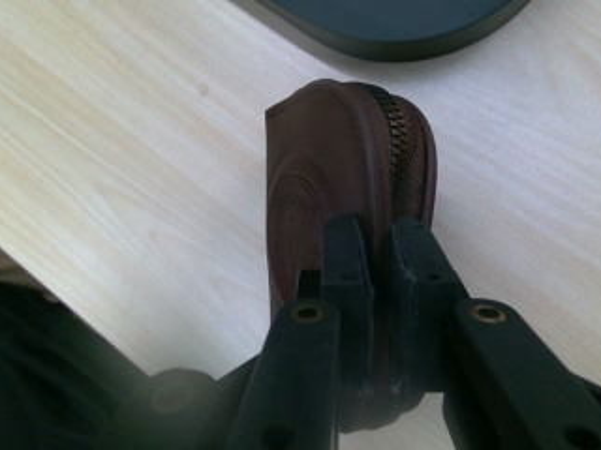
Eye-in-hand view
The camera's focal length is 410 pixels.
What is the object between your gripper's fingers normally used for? It is normally used for holding small personal items, such as keys or coins.
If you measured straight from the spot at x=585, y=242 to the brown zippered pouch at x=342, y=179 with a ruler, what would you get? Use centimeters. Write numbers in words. thirteen centimetres
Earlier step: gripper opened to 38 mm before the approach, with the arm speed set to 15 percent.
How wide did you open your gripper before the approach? I opened my gripper to 38 mm before the approach.
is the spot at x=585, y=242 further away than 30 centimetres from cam no
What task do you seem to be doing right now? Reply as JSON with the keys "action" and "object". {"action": "grasping", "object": "brown pouch"}
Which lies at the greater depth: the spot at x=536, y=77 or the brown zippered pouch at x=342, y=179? the spot at x=536, y=77
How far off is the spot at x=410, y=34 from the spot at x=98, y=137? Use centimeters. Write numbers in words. seventeen centimetres
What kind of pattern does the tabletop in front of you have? The tabletop has a pale wood-grain pattern.
